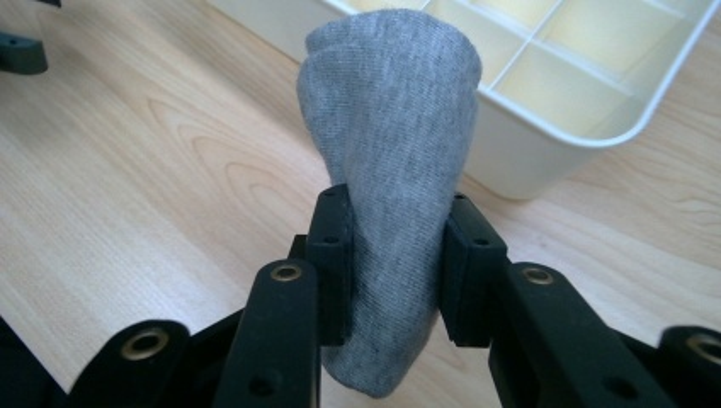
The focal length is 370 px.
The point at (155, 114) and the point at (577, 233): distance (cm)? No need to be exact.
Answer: ~27 centimeters
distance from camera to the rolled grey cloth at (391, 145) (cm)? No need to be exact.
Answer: ~8 centimeters
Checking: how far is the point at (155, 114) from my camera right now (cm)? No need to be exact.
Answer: ~24 centimeters
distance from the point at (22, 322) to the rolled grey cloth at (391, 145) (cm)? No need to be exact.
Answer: ~23 centimeters
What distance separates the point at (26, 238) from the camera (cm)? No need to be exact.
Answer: ~21 centimeters
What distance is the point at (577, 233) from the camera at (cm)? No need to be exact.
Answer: ~20 centimeters
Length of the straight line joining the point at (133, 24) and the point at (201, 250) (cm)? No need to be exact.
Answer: ~18 centimeters
